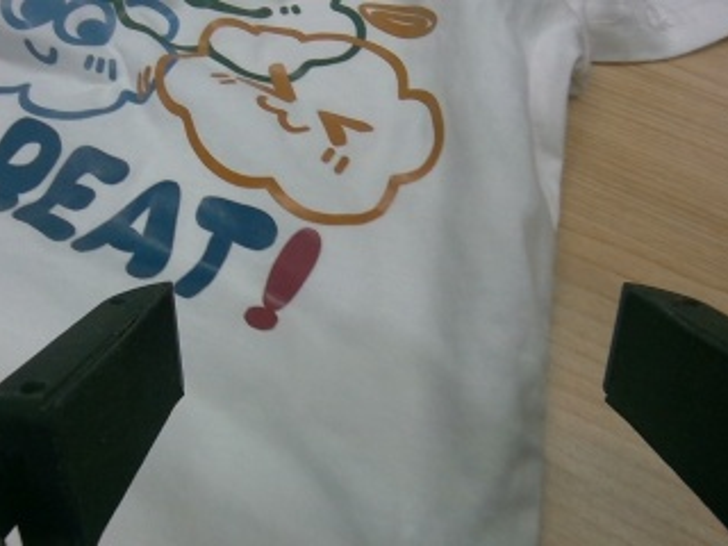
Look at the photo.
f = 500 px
So how far away from us is the spot at (649, 492) in this picture in centimeters? Just the number. Answer: 12.5
From where the camera is, is the spot at (117, 410) the more distant one compared to the spot at (242, 192)? Yes or no? Answer: no
which is nearer, the spot at (228, 53) or the spot at (21, 224) Answer: spot at (21, 224)
What is the distance between the spot at (64, 178) and the spot at (649, 492), measured point to point in centimeters? Just the number. Answer: 20.0
quick q: the spot at (255, 362) under 10 cm from the cam? Yes or no? Answer: no
Need depth of the spot at (64, 178) from the camera. Give it in centimeters. Just the number. Answer: 16.6
